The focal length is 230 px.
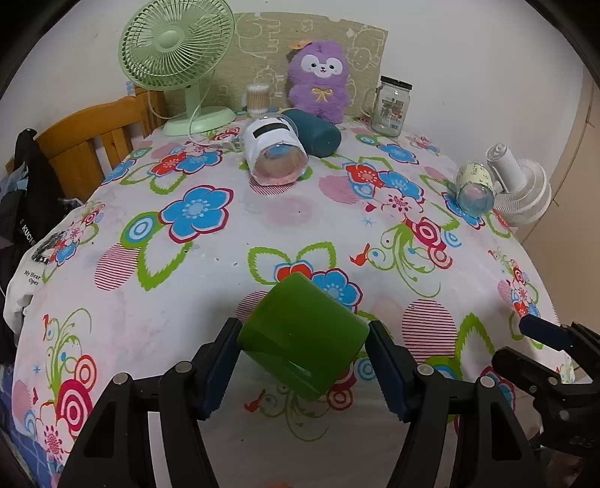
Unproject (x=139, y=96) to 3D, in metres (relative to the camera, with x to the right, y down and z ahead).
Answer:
(-0.417, -0.423, 0.361)

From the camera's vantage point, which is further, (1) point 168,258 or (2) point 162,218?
(2) point 162,218

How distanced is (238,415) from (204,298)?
90 mm

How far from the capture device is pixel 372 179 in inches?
11.83

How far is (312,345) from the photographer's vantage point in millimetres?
91

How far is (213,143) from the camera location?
1.059 feet

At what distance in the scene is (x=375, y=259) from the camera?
0.204 m

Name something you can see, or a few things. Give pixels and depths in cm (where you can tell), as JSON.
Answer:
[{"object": "green cup", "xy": [302, 334], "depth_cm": 9.3}, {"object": "floral tablecloth", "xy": [263, 225], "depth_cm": 21.9}, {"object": "white-sleeved glass cup", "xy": [274, 150]}, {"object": "dark teal cup", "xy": [317, 131], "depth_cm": 28.9}, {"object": "cream glass", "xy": [474, 188]}]

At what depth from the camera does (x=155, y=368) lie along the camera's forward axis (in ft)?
0.408

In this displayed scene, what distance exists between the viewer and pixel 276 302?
9.8cm

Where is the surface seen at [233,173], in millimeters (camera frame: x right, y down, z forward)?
(-90, -116, 278)

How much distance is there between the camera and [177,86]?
288 mm

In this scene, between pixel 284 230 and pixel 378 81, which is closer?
pixel 284 230

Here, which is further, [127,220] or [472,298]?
[127,220]

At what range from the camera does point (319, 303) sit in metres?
0.101

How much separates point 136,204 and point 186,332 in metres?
0.197

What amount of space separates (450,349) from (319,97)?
502 mm

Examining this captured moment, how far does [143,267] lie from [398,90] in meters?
0.542
